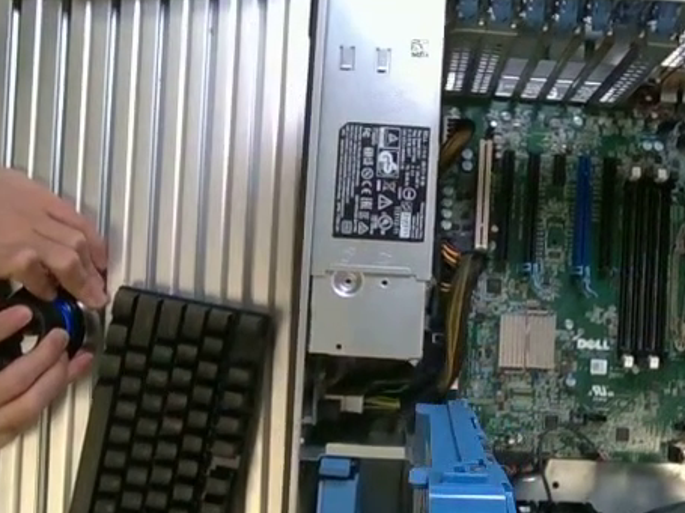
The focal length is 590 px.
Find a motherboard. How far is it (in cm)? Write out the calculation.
Position in the image: (630, 273)
Endpoints: (627, 459), (635, 109)
Apparent size = sqrt((635 - 627)^2 + (459 - 109)^2) = 350 px
True size ≈ 28.9 cm
Distance from the camera = focal length * true size / apparent size = 590 * 28.9 / 350 = 48.7 cm
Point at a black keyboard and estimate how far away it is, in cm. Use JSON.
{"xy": [164, 453], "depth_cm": 45.5}
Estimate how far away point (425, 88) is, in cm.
33.2
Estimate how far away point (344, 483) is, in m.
0.338
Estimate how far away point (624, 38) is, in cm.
38.0
